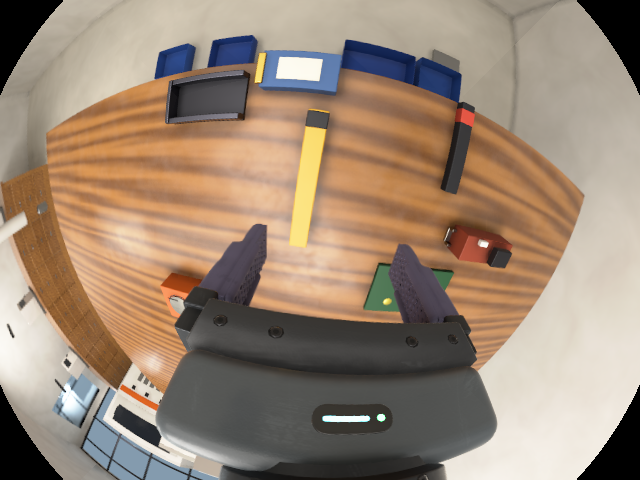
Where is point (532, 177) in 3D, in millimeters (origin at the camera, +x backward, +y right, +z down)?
(-287, 477, -140)

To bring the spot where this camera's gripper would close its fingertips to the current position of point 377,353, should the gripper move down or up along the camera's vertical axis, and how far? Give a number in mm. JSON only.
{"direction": "down", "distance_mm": 25}

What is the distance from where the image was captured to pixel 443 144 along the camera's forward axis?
0.937 ft

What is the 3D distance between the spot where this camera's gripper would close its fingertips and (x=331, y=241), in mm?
221

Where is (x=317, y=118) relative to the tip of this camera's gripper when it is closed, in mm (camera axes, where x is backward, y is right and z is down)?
(-107, -12, -176)

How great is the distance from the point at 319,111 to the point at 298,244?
212mm

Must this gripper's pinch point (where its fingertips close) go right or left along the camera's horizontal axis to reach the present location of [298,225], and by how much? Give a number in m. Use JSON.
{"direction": "left", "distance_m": 0.043}

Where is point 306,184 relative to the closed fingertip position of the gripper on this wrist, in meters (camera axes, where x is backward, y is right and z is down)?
(-0.153, -0.029, -0.090)

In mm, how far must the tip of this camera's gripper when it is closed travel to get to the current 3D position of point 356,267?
256

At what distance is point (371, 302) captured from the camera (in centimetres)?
42.3

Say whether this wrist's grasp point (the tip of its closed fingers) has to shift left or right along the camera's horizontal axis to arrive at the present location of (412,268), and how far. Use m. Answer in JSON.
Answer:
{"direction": "right", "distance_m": 0.048}

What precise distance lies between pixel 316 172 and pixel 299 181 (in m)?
0.029

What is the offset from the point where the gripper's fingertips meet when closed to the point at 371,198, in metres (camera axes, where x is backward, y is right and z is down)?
(-0.182, 0.076, -0.076)

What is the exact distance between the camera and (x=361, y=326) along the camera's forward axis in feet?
0.209

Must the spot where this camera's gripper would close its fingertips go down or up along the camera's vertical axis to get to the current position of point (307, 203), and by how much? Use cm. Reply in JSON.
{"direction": "up", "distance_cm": 6.4}

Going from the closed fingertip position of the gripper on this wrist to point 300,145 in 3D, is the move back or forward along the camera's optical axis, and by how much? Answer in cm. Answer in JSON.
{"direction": "forward", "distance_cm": 14.7}

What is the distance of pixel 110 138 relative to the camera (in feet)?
0.883

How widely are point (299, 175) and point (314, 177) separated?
0.022m

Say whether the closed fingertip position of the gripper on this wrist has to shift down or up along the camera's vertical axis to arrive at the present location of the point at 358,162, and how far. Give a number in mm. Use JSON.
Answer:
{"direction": "up", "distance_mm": 128}

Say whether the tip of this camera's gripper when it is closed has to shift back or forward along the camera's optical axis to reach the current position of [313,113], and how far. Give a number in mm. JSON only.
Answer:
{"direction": "forward", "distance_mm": 104}
